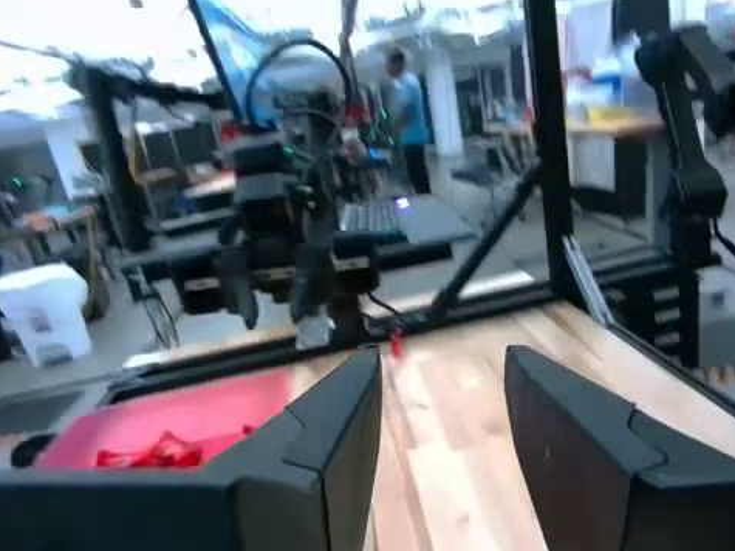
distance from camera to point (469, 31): 416 centimetres
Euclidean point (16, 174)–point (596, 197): 443 centimetres
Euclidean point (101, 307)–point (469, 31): 369 centimetres
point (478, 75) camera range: 425 centimetres
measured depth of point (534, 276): 88 centimetres
